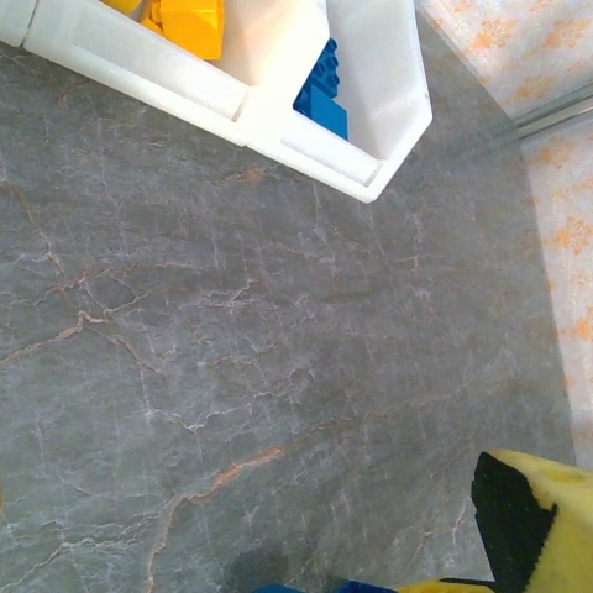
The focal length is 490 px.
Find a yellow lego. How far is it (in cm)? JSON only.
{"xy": [192, 21], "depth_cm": 24.6}
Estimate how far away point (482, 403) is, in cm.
45.4
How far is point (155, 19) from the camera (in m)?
0.25
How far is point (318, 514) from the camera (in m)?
0.28
